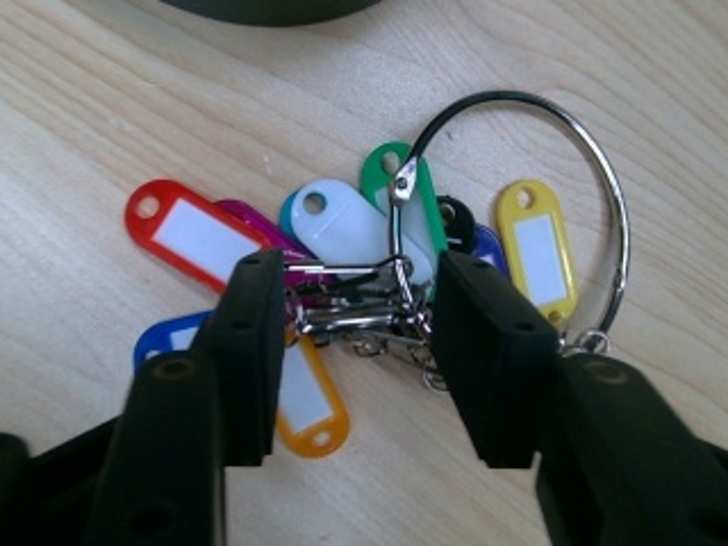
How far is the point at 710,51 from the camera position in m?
0.175

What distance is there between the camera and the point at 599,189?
0.172 m

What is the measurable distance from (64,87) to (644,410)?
15.5cm

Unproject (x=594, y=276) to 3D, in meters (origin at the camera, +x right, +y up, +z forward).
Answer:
(0.078, -0.001, 0.175)

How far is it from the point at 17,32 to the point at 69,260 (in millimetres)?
65

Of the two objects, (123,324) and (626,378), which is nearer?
(626,378)

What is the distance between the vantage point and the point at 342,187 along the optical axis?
145 mm

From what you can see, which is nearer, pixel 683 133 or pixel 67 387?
pixel 67 387

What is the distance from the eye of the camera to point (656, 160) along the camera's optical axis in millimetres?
175

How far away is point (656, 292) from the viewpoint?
0.180 metres

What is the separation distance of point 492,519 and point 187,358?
0.148 metres

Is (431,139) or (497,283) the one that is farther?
(431,139)

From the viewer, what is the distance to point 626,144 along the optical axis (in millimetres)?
172

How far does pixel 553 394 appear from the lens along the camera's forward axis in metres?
0.073

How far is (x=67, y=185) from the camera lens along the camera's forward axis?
0.136 metres

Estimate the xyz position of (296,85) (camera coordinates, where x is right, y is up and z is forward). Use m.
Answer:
(-0.020, 0.056, 0.147)

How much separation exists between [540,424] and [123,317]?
0.391 feet
